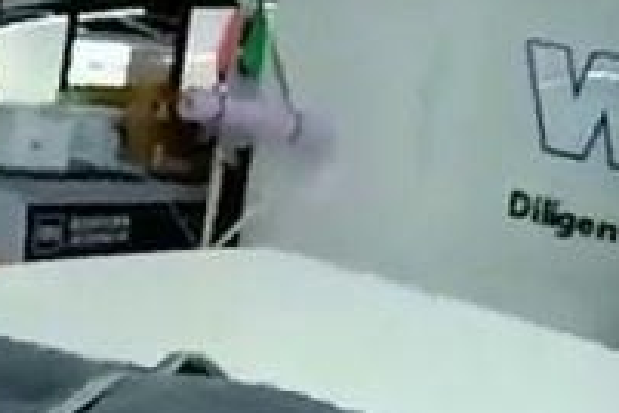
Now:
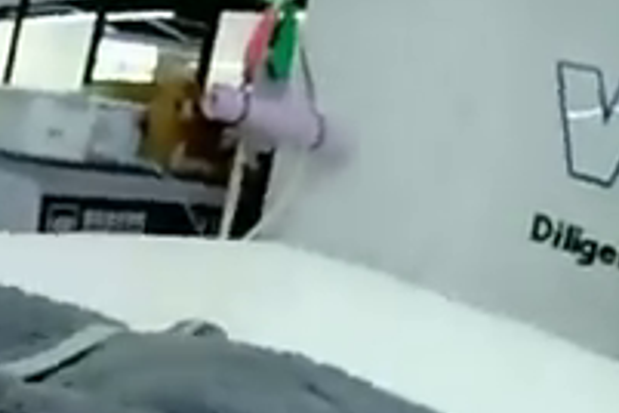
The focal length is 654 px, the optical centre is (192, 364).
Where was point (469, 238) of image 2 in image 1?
[448, 219]
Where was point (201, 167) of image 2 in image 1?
[181, 167]
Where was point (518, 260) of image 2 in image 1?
[498, 237]
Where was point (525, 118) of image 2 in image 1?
[496, 99]
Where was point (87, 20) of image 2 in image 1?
[59, 22]
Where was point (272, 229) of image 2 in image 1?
[254, 225]
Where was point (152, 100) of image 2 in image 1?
[128, 103]
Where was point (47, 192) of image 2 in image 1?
[32, 203]
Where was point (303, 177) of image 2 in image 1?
[283, 170]
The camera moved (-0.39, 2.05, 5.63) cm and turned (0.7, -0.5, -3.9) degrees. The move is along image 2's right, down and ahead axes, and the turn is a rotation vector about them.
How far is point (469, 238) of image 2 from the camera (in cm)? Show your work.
In image 1: (448, 219)
Lens distortion: too large to triangulate
Estimated depth ≈ 239.2 cm
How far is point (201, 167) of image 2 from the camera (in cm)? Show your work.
In image 1: (181, 167)
Lens distortion: too large to triangulate
Estimated depth ≈ 275.3 cm
